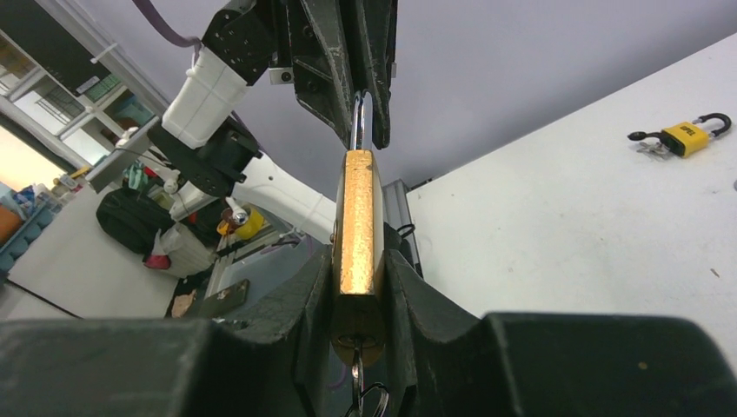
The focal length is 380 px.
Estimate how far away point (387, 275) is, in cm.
12.3
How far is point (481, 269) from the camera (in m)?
0.60
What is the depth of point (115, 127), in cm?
260.6
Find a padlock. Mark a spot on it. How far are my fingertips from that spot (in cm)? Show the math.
Where the fingertips would meet: pixel (358, 254), depth ~ 14.9 cm
Padlock: pixel (684, 138), depth ~ 53.2 cm
Ahead = object depth - fingertip depth = 53.2 - 14.9 = 38.3 cm
Right of the fingertips ~ 45.8 cm
Down from the fingertips ~ -11.7 cm
Straight-line distance = sqrt(ahead**2 + right**2 + down**2) = sqrt(38.3**2 + 45.8**2 + (-11.7)**2) = 60.8 cm
